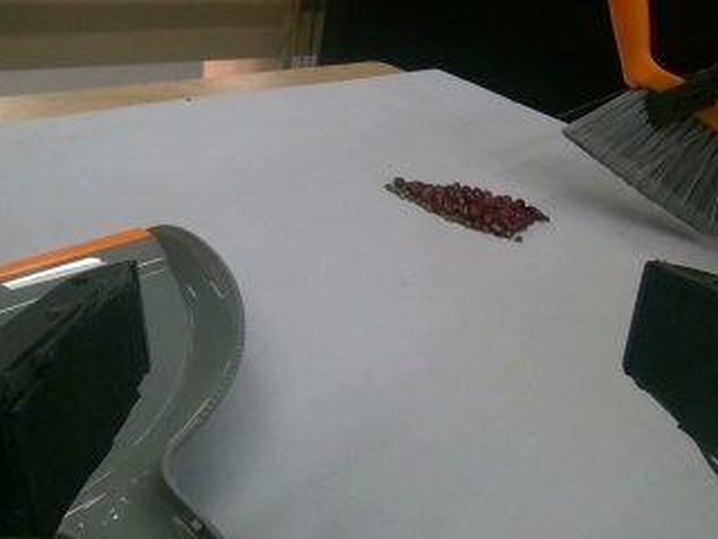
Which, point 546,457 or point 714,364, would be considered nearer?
point 714,364

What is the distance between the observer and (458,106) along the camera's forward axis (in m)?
0.578

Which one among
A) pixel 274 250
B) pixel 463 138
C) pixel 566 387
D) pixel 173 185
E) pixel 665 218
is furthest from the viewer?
pixel 463 138

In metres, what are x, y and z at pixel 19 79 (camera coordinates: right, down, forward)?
(-0.898, -0.501, 1.232)

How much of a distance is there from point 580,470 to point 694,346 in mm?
143

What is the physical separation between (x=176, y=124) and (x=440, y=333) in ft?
0.918

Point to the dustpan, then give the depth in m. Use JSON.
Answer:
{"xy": [185, 337], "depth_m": 0.212}

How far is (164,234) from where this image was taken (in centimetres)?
25.0

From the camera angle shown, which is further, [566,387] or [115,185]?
[115,185]

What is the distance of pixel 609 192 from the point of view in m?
0.452

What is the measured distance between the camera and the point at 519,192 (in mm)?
412

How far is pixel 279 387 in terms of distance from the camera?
0.663ft

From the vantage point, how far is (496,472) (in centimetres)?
19.2

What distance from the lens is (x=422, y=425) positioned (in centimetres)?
20.2

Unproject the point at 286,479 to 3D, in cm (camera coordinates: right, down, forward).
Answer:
(-2.6, 7.4, 17.1)

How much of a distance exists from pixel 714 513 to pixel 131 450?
0.223 meters

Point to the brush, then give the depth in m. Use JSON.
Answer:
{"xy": [665, 144], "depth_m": 0.375}

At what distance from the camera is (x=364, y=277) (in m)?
0.275

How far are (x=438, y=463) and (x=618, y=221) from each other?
0.302m
